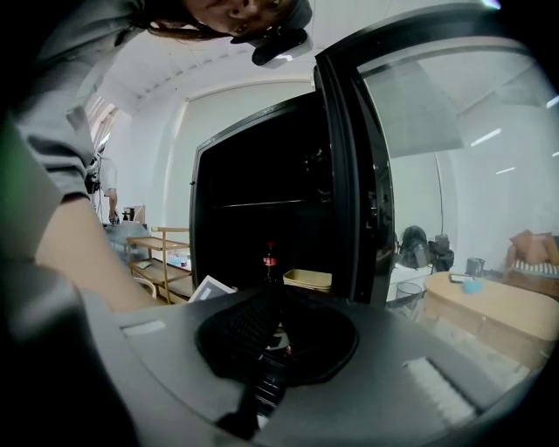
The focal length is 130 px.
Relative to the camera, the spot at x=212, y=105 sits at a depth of 121 cm.
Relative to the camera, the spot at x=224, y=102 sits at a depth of 120 cm.
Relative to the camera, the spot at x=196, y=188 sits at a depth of 29 cm.
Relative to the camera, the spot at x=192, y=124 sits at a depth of 123 cm.
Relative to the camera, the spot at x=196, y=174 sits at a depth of 29 cm.
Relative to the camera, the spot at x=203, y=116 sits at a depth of 122 cm.
